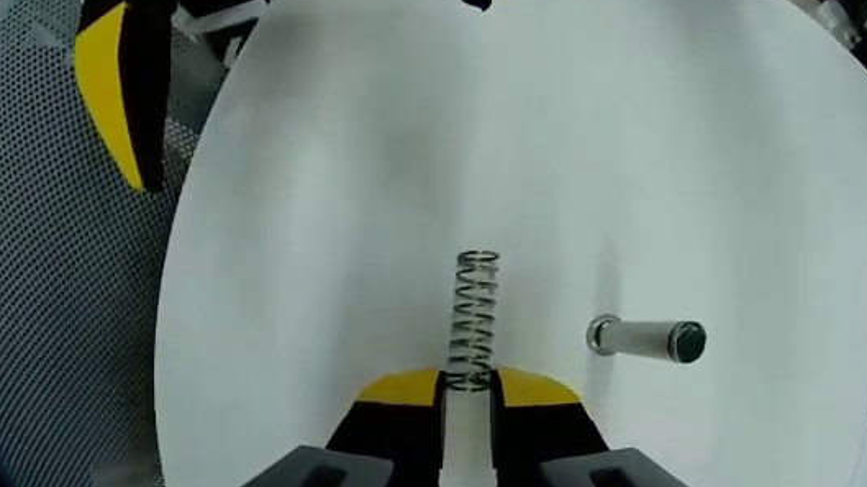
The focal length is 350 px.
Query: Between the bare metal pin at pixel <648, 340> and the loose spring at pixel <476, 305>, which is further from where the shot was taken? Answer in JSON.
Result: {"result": "loose spring"}
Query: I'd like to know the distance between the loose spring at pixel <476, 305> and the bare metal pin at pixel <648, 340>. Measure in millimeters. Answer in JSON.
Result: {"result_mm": 61}
